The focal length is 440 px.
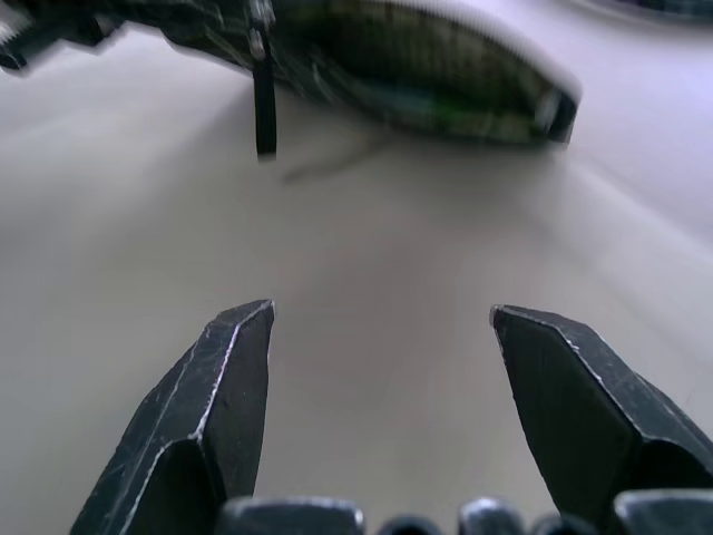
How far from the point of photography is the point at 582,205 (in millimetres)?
209

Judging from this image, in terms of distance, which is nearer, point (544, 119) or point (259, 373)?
point (259, 373)

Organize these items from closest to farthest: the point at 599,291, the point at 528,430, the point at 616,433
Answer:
the point at 616,433 < the point at 528,430 < the point at 599,291

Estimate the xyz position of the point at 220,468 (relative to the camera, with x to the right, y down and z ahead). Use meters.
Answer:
(-0.018, 0.028, 0.061)

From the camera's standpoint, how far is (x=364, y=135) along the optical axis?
24.7cm

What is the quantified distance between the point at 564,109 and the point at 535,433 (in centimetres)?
20.6

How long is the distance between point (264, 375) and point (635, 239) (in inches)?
7.29

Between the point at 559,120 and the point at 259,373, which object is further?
the point at 559,120

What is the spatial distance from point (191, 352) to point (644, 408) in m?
0.068

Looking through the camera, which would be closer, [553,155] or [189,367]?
[189,367]

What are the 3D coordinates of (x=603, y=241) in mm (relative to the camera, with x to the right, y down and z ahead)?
(113, -12, 197)

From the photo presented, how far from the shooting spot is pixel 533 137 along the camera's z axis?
23.9 cm

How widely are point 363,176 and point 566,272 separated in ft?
0.353

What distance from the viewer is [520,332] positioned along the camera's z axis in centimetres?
8.9

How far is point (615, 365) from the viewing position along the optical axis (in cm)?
6.8

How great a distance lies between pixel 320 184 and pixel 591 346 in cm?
17.4

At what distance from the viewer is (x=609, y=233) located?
0.653ft

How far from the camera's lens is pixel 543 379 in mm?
78

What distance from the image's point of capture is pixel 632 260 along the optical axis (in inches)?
7.50

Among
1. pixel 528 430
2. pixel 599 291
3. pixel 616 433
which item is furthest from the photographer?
pixel 599 291

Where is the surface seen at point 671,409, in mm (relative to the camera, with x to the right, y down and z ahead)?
(45, 20, 61)

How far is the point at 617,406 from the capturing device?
0.061 meters

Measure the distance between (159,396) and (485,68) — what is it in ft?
0.726
